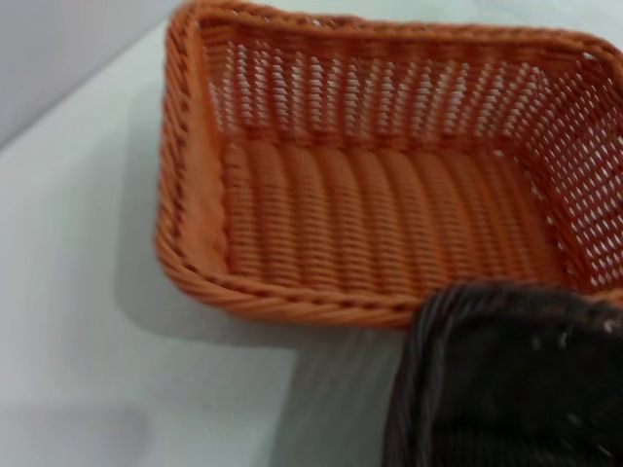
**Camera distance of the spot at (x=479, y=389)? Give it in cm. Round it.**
About 30 cm.

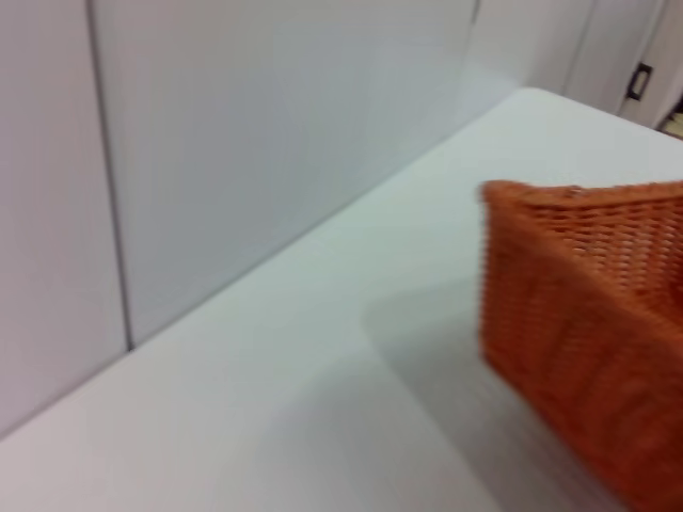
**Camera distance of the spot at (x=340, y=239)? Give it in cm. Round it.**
About 51 cm.

